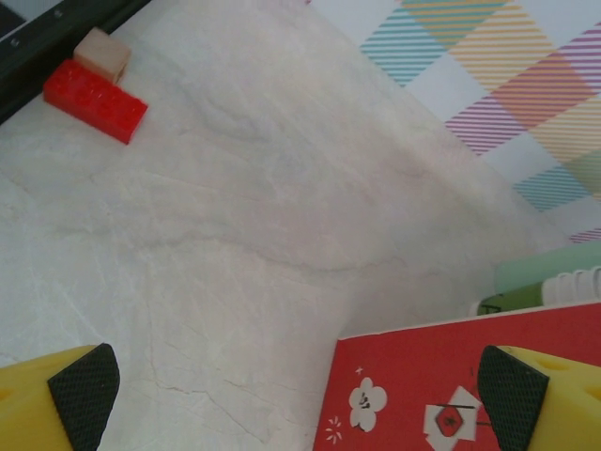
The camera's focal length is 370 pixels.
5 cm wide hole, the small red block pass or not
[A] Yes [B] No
[A] Yes
